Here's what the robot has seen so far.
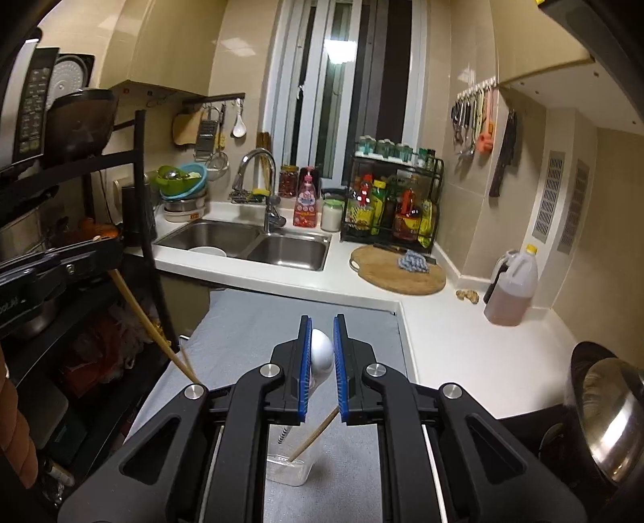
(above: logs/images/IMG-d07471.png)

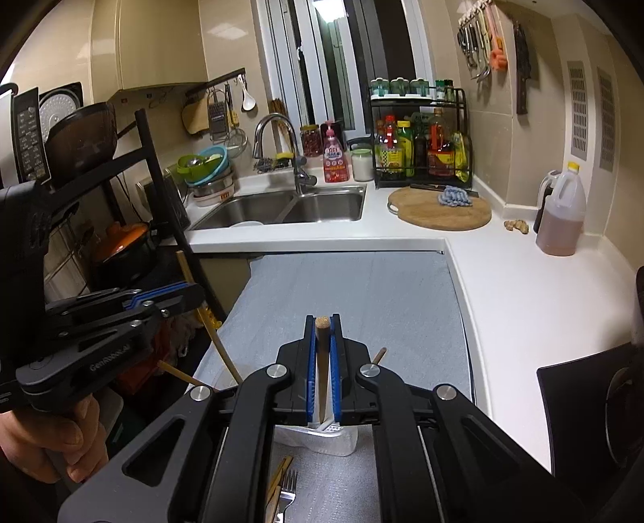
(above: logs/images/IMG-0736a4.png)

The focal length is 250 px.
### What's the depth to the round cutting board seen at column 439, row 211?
Judging by eye, the round cutting board seen at column 439, row 211 is 660 mm from the camera.

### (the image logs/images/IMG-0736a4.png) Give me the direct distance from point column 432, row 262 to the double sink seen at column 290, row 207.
Measured in 3D, the distance from point column 432, row 262 to the double sink seen at column 290, row 207 is 598 mm.

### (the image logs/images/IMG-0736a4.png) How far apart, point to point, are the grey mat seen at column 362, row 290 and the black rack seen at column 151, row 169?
The segment joining the grey mat seen at column 362, row 290 and the black rack seen at column 151, row 169 has a length of 701 mm.

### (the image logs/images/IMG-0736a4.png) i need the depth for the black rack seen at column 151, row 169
Seen from the camera, the black rack seen at column 151, row 169 lies at a depth of 581 mm.

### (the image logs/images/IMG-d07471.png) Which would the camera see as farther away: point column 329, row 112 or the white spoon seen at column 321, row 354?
Comparing how far point column 329, row 112 and the white spoon seen at column 321, row 354 are from the camera, the farther is point column 329, row 112.

